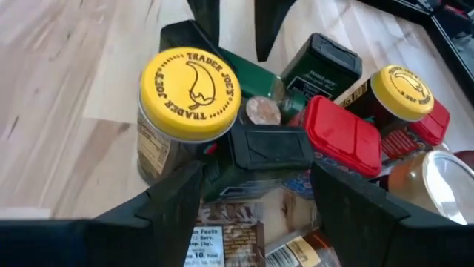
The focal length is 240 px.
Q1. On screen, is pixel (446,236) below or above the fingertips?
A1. below

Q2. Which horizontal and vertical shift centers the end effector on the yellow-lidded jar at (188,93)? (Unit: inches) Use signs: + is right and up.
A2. (-1.3, +1.3)

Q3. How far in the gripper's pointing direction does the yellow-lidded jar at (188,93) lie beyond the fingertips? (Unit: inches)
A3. 0.6

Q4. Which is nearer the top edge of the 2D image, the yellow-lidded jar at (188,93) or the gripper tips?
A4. the yellow-lidded jar at (188,93)

